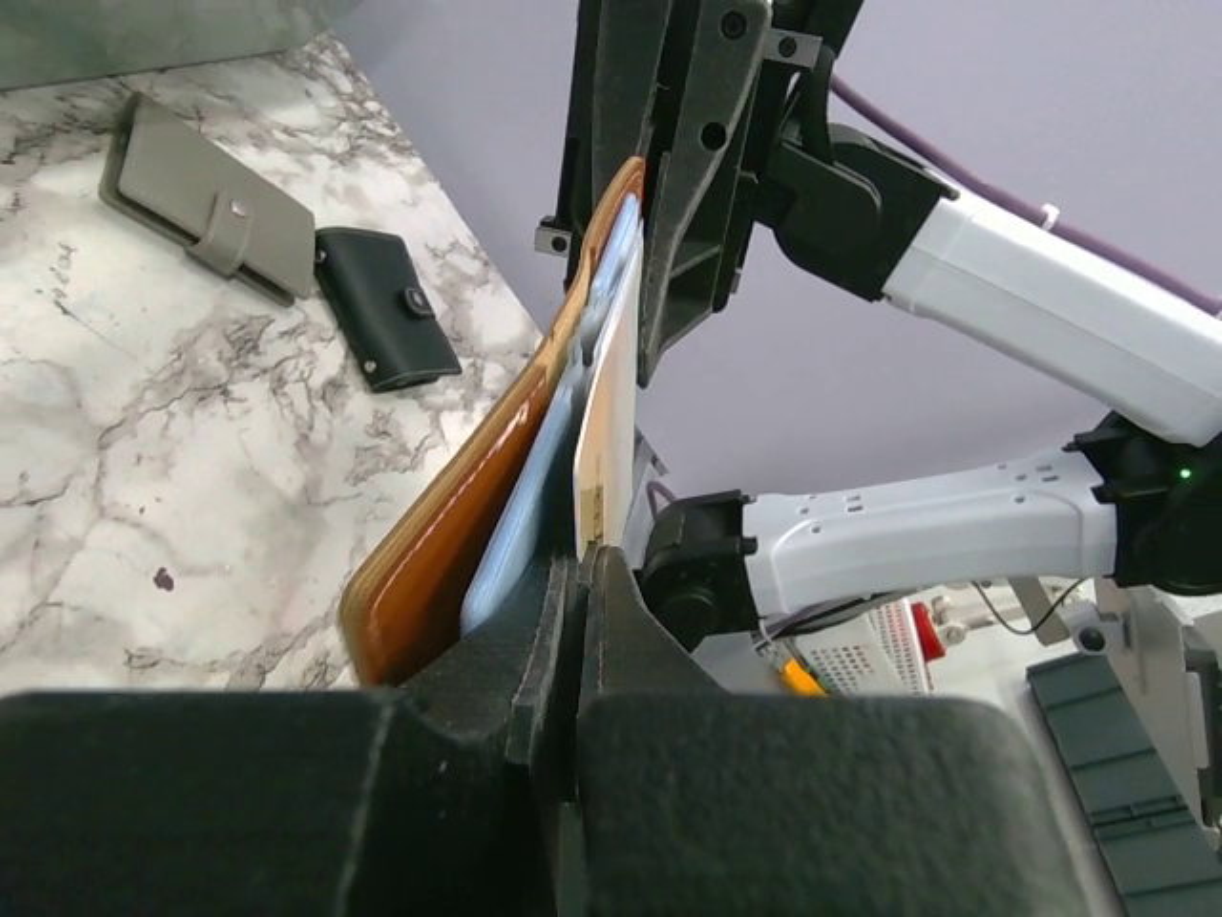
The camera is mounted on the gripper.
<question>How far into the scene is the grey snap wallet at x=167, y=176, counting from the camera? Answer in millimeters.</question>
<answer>~361 mm</answer>
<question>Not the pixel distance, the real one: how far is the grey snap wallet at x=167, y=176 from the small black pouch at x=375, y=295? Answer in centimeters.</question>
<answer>~12.8 cm</answer>
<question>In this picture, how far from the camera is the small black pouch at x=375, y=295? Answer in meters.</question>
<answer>~0.464 m</answer>
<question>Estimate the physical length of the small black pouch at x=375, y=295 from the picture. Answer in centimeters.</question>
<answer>~10.7 cm</answer>
